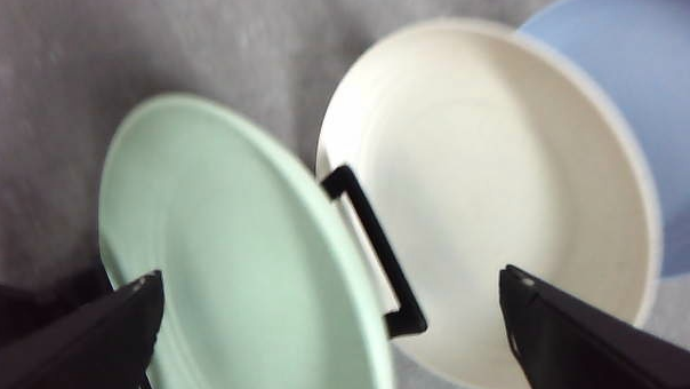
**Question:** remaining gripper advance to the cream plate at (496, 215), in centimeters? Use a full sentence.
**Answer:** Projected onto the approach axis, the distance from the fingertips to the cream plate at (496, 215) comes to 13.8 cm.

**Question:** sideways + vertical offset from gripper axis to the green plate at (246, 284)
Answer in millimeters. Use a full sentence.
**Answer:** The in-plane displacement from the gripper axis to the green plate at (246, 284) amounts to 39 mm left and 55 mm down.

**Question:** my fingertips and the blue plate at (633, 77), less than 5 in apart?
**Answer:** no

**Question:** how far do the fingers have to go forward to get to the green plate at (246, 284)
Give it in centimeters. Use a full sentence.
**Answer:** Along the gripper's pointing direction, the green plate at (246, 284) lies ahead of the fingertips by 9.0 cm.

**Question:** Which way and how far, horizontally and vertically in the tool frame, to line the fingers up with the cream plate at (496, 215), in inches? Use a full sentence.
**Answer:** The alignment correction needed for the cream plate at (496, 215) in the end effector's frame is 3.4 in right and 1.7 in down.

